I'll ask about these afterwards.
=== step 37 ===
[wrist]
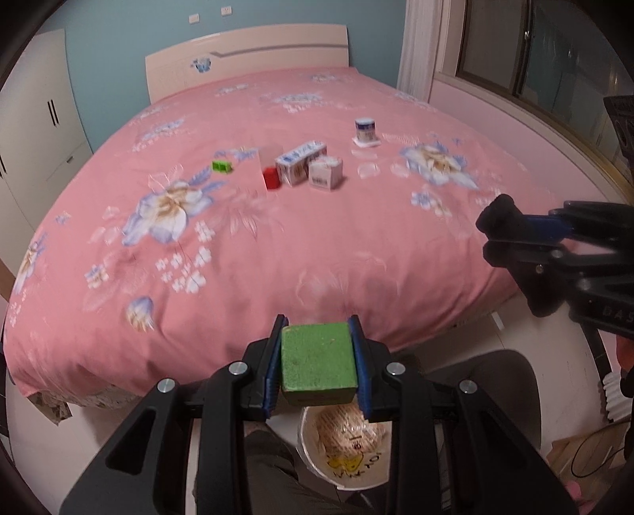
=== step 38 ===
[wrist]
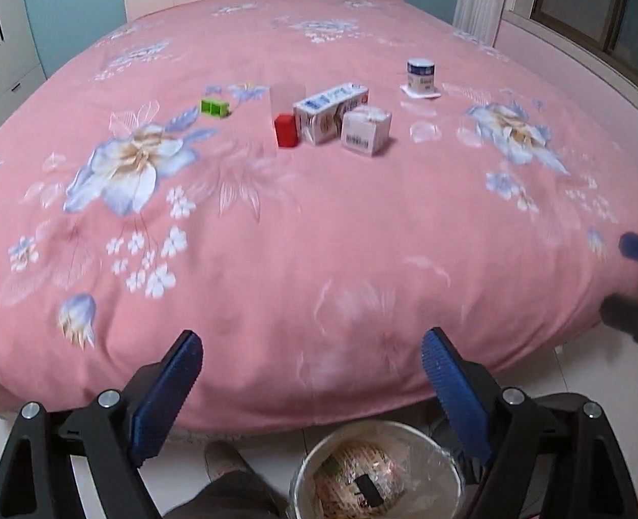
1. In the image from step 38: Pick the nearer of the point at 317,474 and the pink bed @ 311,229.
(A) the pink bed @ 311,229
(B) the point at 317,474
A
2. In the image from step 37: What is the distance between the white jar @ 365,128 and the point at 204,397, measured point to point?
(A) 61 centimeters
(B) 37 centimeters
A
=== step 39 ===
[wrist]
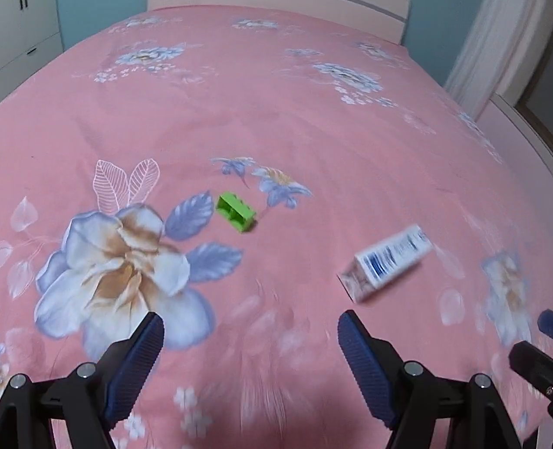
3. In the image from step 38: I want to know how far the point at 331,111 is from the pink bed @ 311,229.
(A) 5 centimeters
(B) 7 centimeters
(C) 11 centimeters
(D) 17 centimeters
D
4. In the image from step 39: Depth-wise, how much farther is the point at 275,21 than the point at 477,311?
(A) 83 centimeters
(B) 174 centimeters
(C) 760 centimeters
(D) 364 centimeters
A
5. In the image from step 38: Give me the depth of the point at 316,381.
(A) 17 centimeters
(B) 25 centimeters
B
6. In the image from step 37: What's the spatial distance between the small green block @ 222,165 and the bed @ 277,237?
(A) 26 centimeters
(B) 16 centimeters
A
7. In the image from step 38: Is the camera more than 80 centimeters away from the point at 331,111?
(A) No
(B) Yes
A
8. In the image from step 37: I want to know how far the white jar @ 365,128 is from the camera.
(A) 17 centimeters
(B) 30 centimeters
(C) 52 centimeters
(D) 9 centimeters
C
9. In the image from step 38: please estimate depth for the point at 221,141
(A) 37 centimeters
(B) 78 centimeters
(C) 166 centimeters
A
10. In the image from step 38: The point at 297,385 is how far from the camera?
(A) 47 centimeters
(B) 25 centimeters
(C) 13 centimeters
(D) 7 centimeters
B
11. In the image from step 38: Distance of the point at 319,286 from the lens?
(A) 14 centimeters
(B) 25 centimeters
B
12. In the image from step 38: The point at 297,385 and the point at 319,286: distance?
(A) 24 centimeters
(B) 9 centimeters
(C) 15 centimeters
B
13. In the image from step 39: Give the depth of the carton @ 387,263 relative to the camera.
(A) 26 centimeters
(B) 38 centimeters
A
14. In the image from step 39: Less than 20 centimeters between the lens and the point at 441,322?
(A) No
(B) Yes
A
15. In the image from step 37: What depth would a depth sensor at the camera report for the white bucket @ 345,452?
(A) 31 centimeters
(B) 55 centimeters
B
